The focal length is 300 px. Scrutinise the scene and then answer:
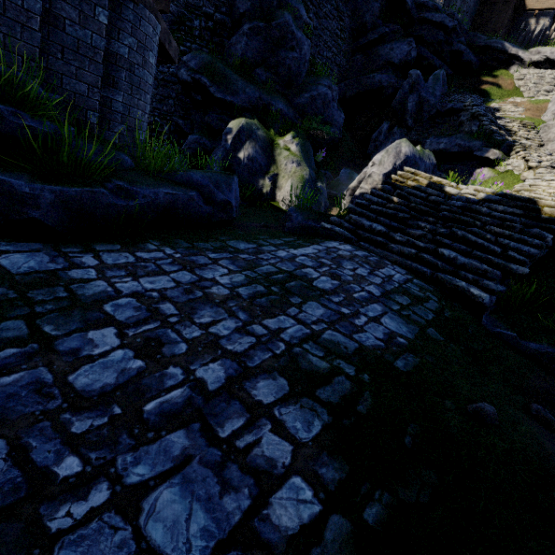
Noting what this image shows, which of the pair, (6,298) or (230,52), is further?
(230,52)

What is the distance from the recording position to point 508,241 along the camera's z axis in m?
5.72

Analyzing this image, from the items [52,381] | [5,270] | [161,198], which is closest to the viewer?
[52,381]

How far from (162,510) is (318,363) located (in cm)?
145

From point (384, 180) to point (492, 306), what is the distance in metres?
4.63

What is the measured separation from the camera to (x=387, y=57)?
22930mm

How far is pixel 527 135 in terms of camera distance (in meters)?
15.9

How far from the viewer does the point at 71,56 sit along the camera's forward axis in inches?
187

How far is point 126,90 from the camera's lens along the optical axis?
230 inches

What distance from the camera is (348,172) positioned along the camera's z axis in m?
15.4

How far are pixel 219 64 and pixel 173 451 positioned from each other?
14.8 m

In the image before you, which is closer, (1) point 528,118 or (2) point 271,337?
(2) point 271,337

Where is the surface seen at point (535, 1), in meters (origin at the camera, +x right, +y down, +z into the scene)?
(25.81, -27.56, 30.50)

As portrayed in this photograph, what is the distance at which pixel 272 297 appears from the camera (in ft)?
11.2

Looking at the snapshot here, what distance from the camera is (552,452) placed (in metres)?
2.24

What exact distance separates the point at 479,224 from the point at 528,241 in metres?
0.90

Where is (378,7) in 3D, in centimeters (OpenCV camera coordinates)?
(737, -1965, 2214)

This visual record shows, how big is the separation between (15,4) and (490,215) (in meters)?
8.82

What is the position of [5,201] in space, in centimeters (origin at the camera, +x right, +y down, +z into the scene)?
(-285, -79, 314)

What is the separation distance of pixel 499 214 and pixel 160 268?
699cm

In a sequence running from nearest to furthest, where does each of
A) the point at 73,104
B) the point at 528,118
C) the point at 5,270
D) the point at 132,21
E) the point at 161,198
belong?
the point at 5,270 < the point at 161,198 < the point at 73,104 < the point at 132,21 < the point at 528,118

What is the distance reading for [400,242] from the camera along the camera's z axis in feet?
20.8

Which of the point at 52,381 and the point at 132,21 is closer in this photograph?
the point at 52,381
